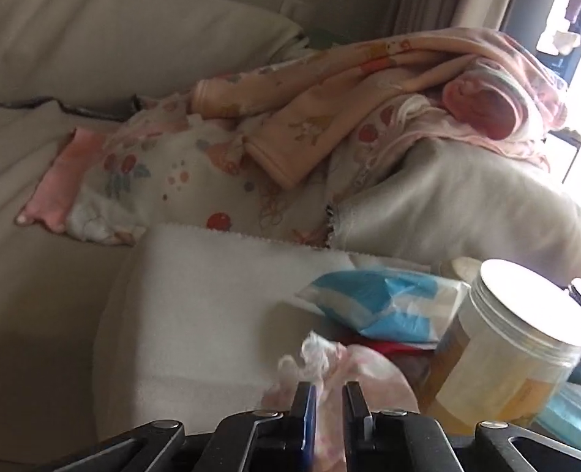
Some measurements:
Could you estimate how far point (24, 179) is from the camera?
489 mm
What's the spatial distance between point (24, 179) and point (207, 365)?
396 mm
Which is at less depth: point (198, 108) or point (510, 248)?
point (510, 248)
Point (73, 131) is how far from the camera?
613 mm
